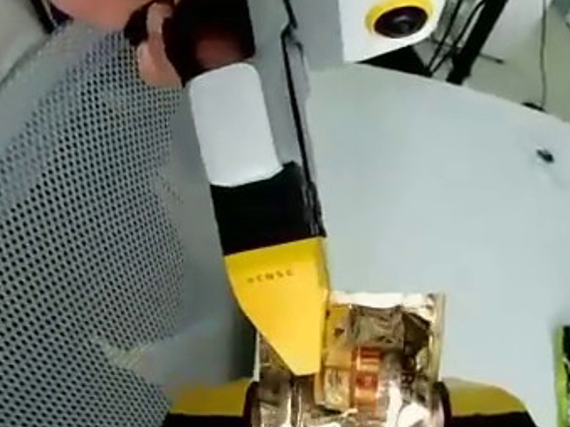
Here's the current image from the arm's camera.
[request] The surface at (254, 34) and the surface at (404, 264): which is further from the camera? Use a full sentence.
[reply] Between the surface at (254, 34) and the surface at (404, 264), the greater distance from the camera belongs to the surface at (404, 264).
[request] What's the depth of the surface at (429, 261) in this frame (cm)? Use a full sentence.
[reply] The surface at (429, 261) lies at roughly 26.3 centimeters from the camera.
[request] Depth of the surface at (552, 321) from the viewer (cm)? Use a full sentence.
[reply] The surface at (552, 321) lies at roughly 23.8 centimeters from the camera.
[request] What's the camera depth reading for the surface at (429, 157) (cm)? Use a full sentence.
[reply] The surface at (429, 157) lies at roughly 31.5 centimeters from the camera.
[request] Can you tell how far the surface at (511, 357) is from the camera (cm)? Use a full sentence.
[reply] Along the camera's viewing axis, the surface at (511, 357) is 22.4 centimeters out.
